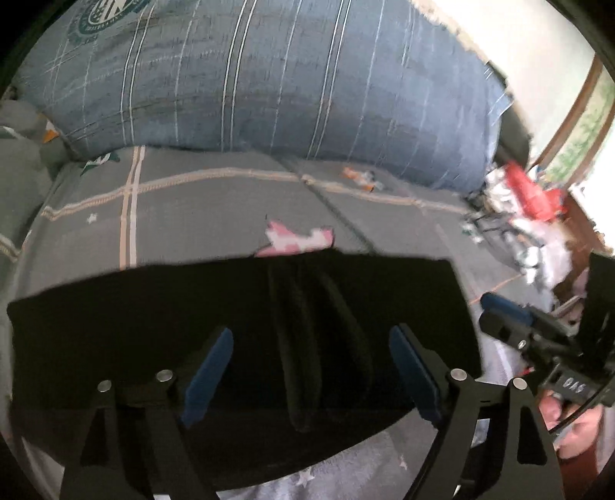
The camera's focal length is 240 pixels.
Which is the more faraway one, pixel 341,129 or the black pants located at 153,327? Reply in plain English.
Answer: Comparing pixel 341,129 with the black pants located at 153,327, the object at greater depth is pixel 341,129.
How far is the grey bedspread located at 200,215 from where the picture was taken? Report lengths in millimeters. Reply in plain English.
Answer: From the lens, the grey bedspread located at 200,215 is about 193 millimeters away.
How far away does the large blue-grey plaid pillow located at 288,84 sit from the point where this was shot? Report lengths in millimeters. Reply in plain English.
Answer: The large blue-grey plaid pillow located at 288,84 has a depth from the camera of 280 millimeters.
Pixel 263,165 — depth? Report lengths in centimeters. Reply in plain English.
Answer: Relative to the camera, pixel 263,165 sits at a depth of 28.8 centimeters.
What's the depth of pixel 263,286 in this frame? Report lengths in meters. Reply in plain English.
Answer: From the lens, pixel 263,286 is about 0.150 meters away.
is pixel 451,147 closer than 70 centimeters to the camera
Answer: Yes
